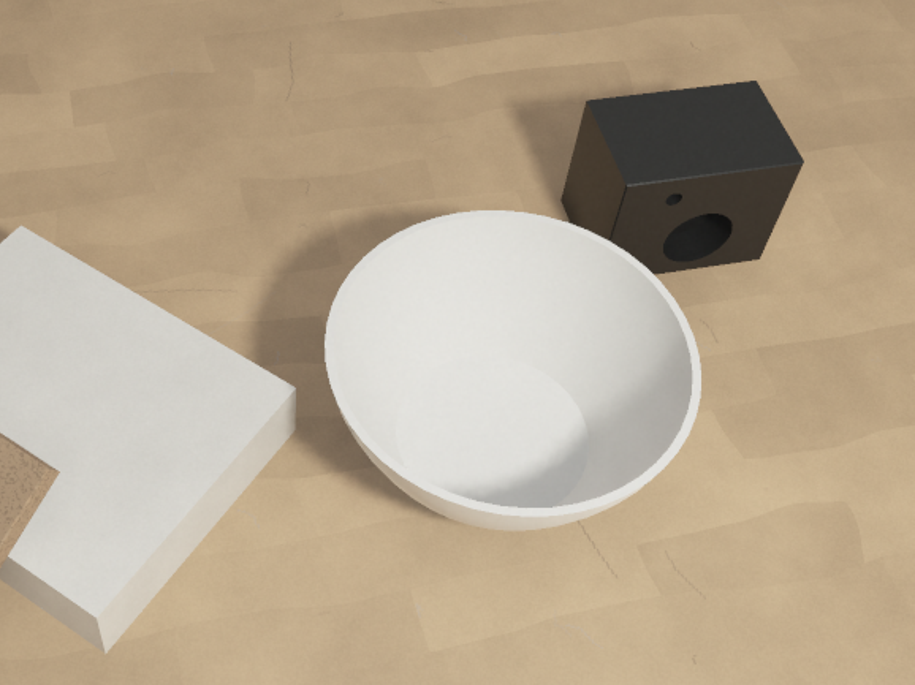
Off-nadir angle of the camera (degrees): 37°
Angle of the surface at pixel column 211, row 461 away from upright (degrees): 90°
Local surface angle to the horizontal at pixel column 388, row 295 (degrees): 67°
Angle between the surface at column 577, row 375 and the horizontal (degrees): 58°
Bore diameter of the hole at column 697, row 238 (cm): 3 cm
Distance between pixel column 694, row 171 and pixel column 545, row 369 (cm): 8 cm
